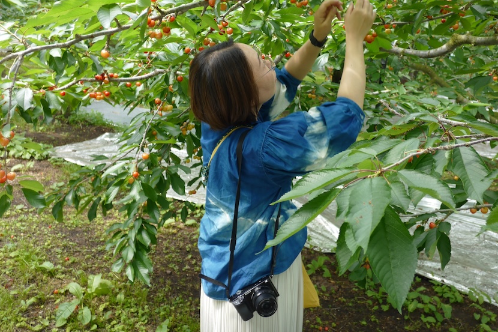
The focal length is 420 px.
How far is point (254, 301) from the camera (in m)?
1.315
